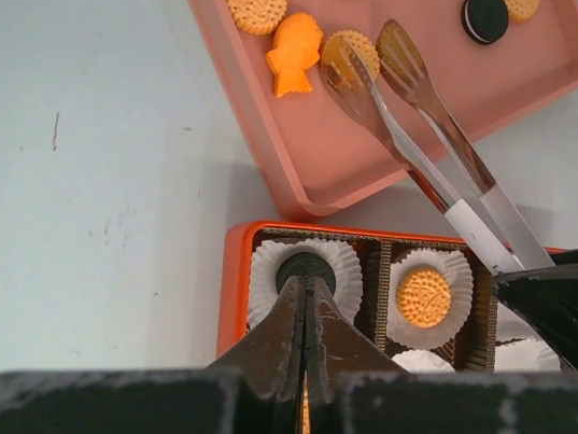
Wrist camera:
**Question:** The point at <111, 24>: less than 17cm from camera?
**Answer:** no

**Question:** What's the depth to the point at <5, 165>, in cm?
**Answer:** about 29.6cm

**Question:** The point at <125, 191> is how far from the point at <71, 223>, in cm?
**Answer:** about 3.9cm

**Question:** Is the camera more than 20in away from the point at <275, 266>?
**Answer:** no

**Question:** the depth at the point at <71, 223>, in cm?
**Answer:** about 30.6cm

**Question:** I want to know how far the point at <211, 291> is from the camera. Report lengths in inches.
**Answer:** about 13.1in

